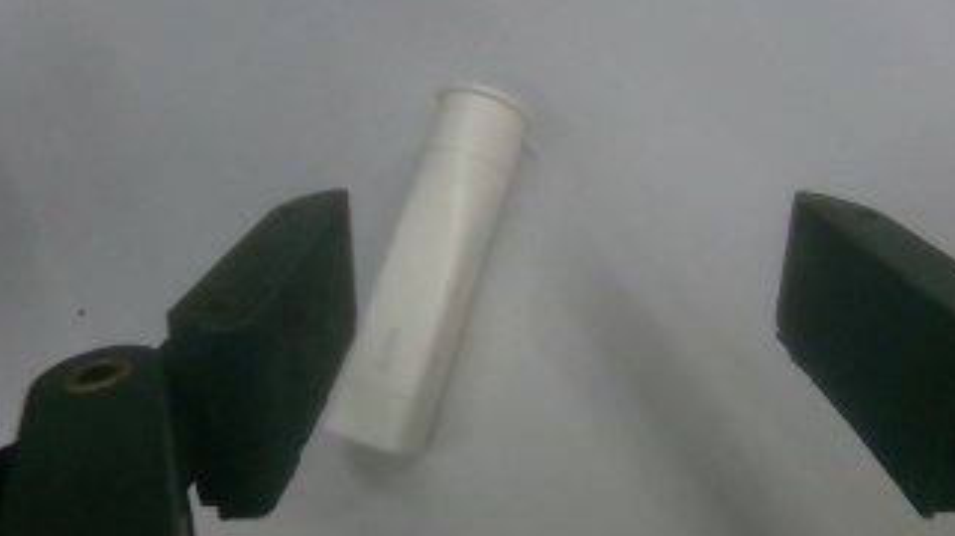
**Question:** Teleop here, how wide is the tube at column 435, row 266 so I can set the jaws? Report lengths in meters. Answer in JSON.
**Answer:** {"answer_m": 0.023}

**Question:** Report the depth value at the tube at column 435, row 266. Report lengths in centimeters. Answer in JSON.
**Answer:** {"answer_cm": 15.2}

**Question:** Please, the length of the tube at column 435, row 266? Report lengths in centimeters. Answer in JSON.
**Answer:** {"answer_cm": 8.9}

